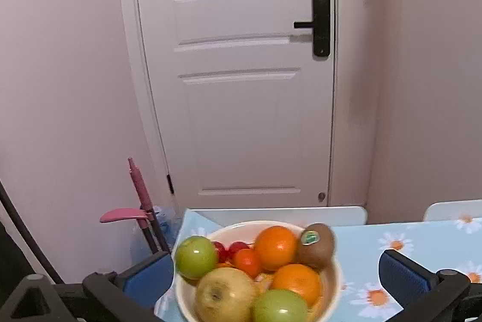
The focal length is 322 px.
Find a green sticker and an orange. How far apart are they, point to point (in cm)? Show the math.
Green sticker: pixel (309, 237), depth: about 38.4 cm
Orange: pixel (296, 283), depth: about 34.6 cm
Difference in the image plane: about 4.9 cm
Depth difference = 38.4 - 34.6 = 3.8 cm
Total distance = sqrt(difference in the image plane^2 + depth difference^2) = sqrt(4.9^2 + 3.8^2) = 6.2 cm
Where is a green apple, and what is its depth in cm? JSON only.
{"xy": [280, 314], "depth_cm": 29.6}
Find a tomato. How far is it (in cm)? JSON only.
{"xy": [247, 261], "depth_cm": 37.1}
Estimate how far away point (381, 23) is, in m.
1.087
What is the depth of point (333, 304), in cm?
33.6
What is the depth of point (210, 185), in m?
1.517
